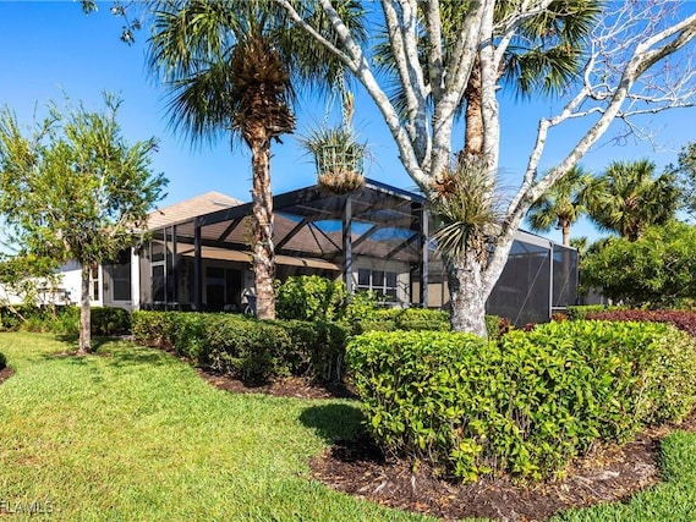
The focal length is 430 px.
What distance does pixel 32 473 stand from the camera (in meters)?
3.62

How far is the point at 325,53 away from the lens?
809 cm

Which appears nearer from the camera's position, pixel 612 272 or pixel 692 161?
pixel 612 272

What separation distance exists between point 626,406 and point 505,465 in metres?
1.40

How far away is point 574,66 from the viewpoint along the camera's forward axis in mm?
7748

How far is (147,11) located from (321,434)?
5944mm

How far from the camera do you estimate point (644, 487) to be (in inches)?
128

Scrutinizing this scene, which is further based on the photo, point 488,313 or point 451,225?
point 488,313

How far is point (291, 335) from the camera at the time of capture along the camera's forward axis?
657 cm

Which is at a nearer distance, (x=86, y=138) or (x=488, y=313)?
(x=86, y=138)

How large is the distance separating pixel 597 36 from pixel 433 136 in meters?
2.97

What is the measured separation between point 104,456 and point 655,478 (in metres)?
4.76

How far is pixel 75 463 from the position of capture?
12.5 ft

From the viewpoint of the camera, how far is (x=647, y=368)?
12.3 feet

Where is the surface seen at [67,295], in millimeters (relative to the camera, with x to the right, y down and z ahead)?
(-11888, 1456, 18655)

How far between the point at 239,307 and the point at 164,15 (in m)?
11.5

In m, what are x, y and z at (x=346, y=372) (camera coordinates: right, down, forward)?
(-0.01, 1.73, 6.69)

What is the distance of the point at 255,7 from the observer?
7101 millimetres

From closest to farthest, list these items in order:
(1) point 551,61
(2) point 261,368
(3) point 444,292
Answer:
(2) point 261,368
(1) point 551,61
(3) point 444,292

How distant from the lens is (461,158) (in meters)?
4.76

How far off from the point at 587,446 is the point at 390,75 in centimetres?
692

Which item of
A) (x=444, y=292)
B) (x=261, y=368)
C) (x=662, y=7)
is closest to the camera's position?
(x=662, y=7)

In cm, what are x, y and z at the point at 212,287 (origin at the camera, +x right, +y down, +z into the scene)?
(-518, 103, 1664)
